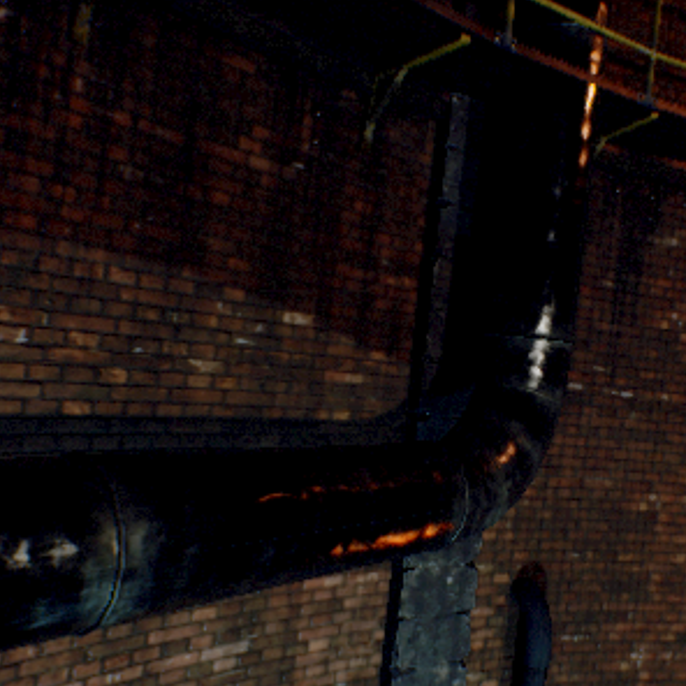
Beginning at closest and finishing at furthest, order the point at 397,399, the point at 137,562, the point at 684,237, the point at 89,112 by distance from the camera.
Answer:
the point at 137,562 < the point at 89,112 < the point at 397,399 < the point at 684,237

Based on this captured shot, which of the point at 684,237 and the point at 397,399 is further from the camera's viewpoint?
the point at 684,237

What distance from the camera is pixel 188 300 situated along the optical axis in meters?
4.67

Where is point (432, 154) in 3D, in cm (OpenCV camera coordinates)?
(70, -138, 559)

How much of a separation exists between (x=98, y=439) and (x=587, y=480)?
3917 mm

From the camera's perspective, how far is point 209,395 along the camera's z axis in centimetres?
477

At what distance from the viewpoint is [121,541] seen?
2.60 metres

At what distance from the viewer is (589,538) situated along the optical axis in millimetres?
6132

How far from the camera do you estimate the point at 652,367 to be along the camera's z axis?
20.4ft

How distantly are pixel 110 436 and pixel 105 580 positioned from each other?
190 cm

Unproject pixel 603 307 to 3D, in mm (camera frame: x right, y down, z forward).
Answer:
(2271, -305, 6140)

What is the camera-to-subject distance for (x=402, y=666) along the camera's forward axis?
5.40 m

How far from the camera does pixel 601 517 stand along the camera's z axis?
6148 millimetres

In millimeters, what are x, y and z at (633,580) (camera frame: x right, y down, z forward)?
(2631, 2153, 6200)

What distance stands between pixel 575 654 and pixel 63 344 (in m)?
4.80

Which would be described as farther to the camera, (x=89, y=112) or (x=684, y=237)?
(x=684, y=237)

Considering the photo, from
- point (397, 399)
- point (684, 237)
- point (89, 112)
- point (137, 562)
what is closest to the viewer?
point (137, 562)

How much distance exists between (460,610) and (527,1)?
4397 mm

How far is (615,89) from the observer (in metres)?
4.76

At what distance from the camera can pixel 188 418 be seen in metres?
4.70

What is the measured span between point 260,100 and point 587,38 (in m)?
2.11

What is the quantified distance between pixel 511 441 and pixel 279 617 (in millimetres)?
2056
